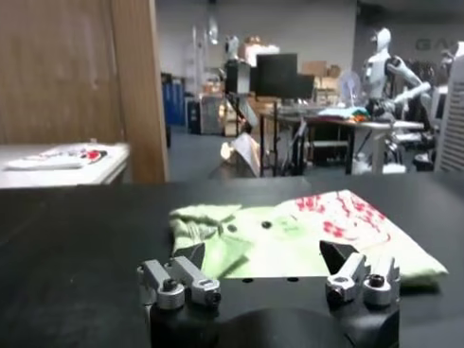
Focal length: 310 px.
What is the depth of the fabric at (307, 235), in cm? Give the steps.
Real size ≈ 31.1 cm
Edges: (173, 229), (412, 240)
Size in the image = sqrt((412 - 173)^2 + (240 - 229)^2) = 239 px
Distance = focal length * real size / size in the image = 310 * 31.1 / 239 = 40.3 cm
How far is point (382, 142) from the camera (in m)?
1.847
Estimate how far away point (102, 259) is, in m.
0.394
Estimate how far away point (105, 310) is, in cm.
30.3
